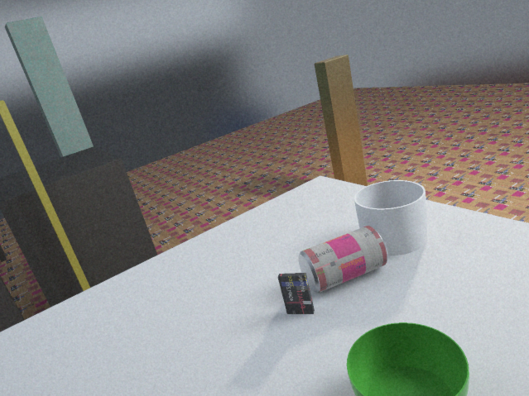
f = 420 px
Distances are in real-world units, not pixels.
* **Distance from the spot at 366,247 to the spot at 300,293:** 12.1 centimeters
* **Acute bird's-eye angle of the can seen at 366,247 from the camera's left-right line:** 19 degrees
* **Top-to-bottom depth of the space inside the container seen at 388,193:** 7.7 centimeters
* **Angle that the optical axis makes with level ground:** 22 degrees
